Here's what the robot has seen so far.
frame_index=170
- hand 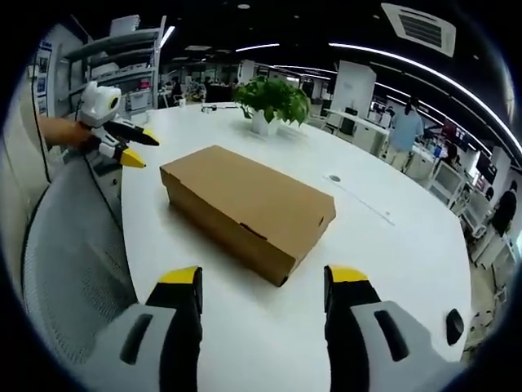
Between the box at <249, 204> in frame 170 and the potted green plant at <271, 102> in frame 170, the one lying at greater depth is the potted green plant.
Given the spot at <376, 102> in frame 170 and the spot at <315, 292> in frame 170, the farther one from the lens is the spot at <376, 102> in frame 170.
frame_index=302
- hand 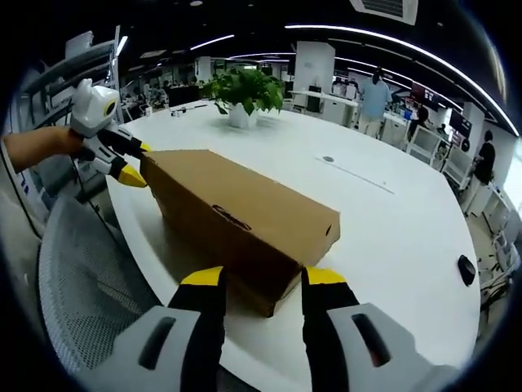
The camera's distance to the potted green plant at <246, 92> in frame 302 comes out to 62.7 centimeters.
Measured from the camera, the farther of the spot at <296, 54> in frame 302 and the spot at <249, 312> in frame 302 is the spot at <296, 54> in frame 302.
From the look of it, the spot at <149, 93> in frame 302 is 455.2 centimeters from the camera.
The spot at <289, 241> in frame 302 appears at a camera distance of 12.0 centimeters.
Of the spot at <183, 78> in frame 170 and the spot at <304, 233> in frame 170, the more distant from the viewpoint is the spot at <183, 78> in frame 170.
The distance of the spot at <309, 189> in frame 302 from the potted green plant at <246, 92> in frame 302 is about 49.7 centimeters.
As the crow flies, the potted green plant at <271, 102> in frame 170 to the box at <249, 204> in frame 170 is 59.7 centimeters.
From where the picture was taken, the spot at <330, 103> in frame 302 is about 268.4 centimeters away.
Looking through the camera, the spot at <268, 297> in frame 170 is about 21.7 centimeters away.
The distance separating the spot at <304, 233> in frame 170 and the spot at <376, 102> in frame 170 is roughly 665.4 centimeters.
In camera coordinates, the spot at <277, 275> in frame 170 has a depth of 21.5 centimeters.
